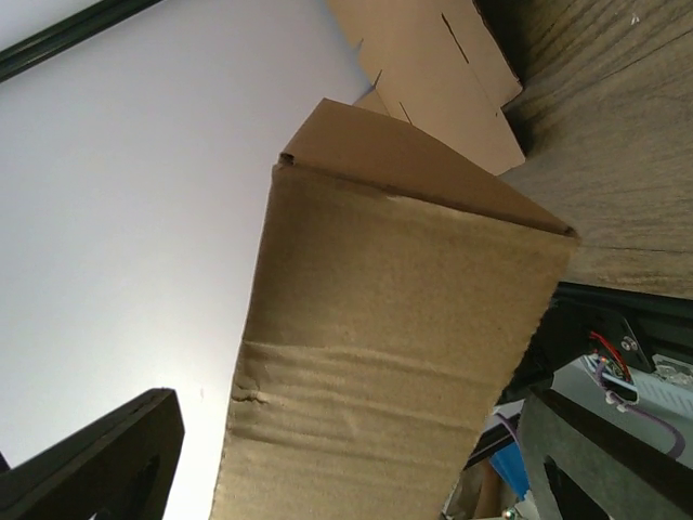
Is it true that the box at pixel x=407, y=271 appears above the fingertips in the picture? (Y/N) Y
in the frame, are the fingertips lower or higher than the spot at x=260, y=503 higher
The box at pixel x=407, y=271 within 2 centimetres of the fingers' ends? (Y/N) N
